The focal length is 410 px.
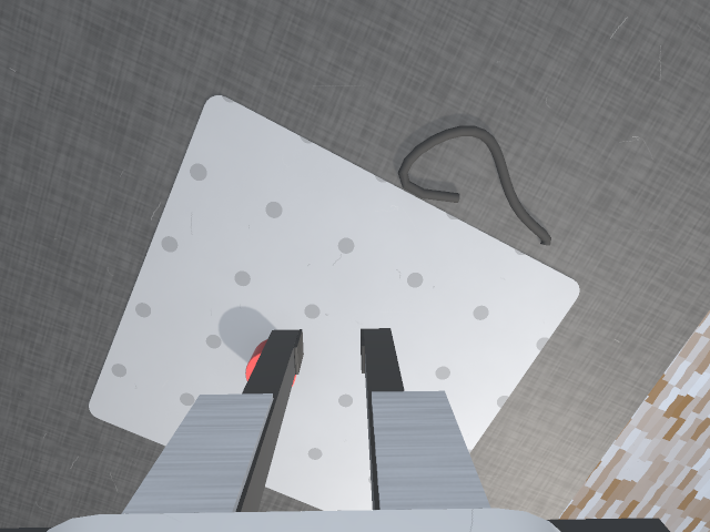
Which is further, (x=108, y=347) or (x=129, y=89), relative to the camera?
(x=108, y=347)

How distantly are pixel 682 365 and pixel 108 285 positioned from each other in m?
1.676

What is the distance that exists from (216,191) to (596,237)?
0.272m

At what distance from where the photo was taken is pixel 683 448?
1.432m

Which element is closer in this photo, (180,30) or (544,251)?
(180,30)

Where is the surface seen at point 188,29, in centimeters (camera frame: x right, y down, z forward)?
(-10.6, -15.0, 25.7)

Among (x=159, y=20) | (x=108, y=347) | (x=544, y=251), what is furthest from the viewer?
(x=108, y=347)

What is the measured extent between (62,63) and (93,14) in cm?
3.7

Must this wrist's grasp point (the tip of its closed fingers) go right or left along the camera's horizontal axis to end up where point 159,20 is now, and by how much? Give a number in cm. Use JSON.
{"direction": "left", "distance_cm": 11.4}

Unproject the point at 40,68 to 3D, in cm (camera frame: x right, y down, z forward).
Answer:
(-20.4, -12.8, 26.3)

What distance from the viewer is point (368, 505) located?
353 millimetres

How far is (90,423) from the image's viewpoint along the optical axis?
1.092 feet

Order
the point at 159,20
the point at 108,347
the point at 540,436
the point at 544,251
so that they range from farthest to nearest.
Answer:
the point at 540,436, the point at 108,347, the point at 544,251, the point at 159,20

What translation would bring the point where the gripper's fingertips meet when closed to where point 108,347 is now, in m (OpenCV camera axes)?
(-0.182, 0.032, 0.149)

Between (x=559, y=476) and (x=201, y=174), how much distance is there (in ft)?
1.235

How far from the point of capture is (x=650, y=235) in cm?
29.1

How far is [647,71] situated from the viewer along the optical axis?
263 mm

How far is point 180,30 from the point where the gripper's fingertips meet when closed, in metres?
0.226

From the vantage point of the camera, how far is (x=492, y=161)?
27.8cm

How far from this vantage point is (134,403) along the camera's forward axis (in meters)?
0.327

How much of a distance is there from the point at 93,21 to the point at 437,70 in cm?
22.0

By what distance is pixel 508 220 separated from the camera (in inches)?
11.36

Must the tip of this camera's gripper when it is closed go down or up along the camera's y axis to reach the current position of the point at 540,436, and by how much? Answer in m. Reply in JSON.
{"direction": "down", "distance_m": 0.110}

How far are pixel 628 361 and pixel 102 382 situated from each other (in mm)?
415

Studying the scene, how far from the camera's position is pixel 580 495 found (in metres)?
1.486

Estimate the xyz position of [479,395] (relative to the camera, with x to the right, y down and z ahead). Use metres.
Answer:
(0.100, 0.103, 0.324)

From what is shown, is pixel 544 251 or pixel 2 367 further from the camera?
pixel 2 367
